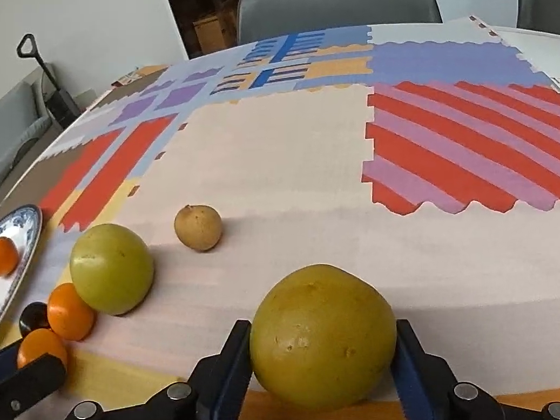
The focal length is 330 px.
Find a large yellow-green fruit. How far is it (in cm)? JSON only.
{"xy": [323, 333], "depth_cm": 8.9}
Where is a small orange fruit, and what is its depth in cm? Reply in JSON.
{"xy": [68, 316], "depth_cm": 13.7}
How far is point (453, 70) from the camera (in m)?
0.294
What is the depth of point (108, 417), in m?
0.063
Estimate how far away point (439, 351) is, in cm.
12.1
